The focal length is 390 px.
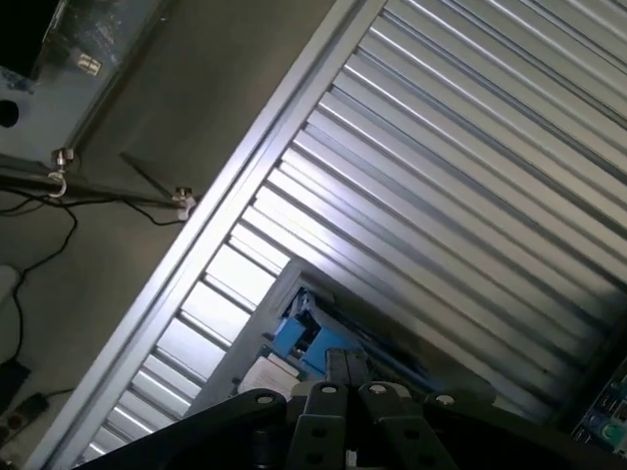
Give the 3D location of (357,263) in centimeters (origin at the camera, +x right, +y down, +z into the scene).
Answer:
(3.9, 2.5, 34.2)

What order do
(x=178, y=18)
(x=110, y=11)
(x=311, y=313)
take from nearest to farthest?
(x=311, y=313)
(x=110, y=11)
(x=178, y=18)

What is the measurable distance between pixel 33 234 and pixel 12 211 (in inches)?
3.80

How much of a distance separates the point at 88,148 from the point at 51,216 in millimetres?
234

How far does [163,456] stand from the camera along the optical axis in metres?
0.08

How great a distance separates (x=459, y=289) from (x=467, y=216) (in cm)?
6.5

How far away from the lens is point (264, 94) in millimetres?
1158

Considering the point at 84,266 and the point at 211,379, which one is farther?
the point at 84,266

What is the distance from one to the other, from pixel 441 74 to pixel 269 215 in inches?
7.67

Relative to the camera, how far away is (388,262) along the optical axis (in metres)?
0.34

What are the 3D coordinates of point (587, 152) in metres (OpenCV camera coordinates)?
(0.239, -0.072, 0.338)

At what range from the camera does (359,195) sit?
342 mm

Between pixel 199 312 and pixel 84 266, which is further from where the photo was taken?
pixel 84 266

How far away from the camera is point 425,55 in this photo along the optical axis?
1.126 ft

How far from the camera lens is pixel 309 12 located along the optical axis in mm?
1163

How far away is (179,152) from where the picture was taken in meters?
1.16

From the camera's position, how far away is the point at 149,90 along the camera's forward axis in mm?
1165

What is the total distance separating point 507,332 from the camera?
341 millimetres

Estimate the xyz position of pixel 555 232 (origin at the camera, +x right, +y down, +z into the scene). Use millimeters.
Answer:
(211, -3, 339)

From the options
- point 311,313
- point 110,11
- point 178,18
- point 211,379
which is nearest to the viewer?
point 311,313

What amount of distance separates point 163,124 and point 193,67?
19.0 cm

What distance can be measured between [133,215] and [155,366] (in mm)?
932

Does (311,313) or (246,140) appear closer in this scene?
(311,313)
